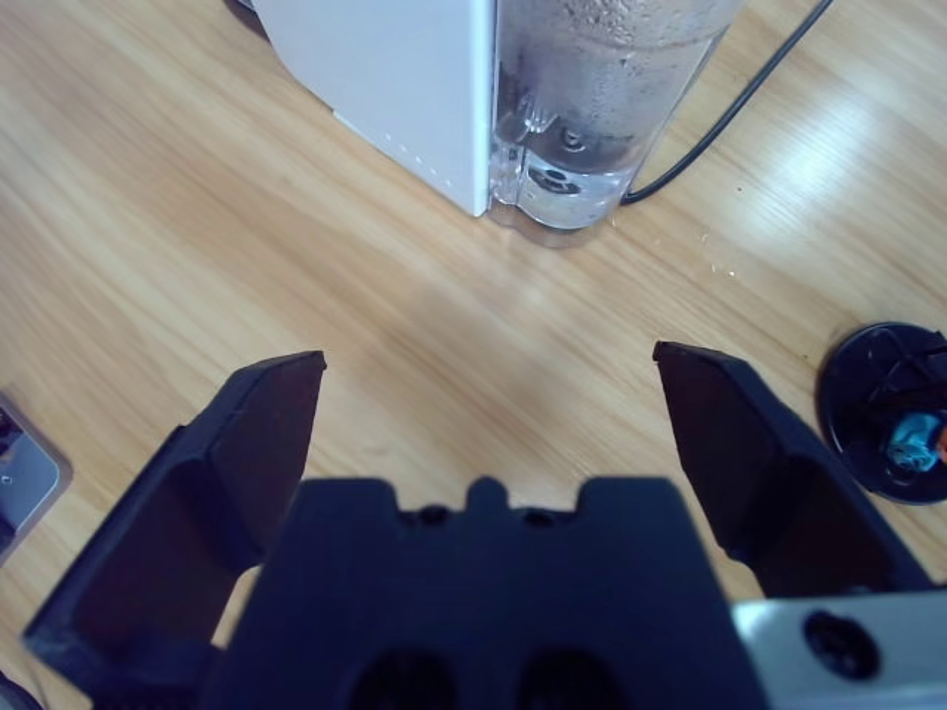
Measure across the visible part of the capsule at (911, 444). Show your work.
True size ≈ 3.1 cm
Edge pixels: (911, 471), (913, 413)
Apparent size = √((913 − 911)² + (471 − 413)²) = 58 px
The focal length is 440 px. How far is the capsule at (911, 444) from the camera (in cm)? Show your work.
Distance = focal length × true size ÷ apparent size = 440 × 3.1 ÷ 58 = 23.5 cm
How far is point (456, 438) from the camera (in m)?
0.26
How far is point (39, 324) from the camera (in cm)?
26.5
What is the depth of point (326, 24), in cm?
21.8
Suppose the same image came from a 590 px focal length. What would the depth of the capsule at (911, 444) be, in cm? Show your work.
Distance = focal length × true size ÷ apparent size = 590 × 3.1 ÷ 58 = 31.5 cm
